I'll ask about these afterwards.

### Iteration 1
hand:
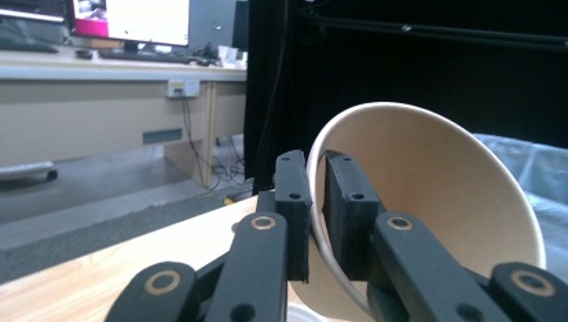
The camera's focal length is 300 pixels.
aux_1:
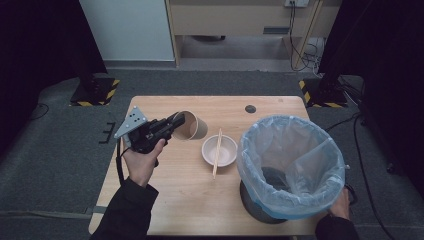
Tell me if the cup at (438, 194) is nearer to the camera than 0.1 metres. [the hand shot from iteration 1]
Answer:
no

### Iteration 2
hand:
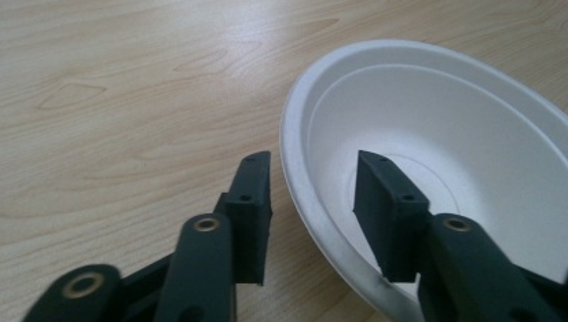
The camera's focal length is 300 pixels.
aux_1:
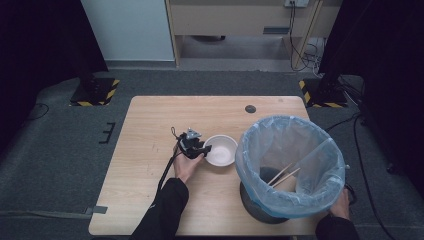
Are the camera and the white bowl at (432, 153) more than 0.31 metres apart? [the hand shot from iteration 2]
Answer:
no
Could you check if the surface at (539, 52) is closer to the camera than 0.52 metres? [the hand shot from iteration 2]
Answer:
yes
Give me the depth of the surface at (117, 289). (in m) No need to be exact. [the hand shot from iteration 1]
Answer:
0.4 metres
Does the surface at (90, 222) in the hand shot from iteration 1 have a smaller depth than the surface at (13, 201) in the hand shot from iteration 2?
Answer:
no
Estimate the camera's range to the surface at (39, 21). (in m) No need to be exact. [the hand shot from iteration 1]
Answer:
1.4 metres
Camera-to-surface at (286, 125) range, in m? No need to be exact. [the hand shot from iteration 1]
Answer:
1.7 metres
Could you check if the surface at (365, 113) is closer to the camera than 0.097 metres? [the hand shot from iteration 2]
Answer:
no
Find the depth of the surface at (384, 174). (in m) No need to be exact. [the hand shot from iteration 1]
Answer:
0.2 metres
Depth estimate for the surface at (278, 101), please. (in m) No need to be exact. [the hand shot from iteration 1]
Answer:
1.6 metres
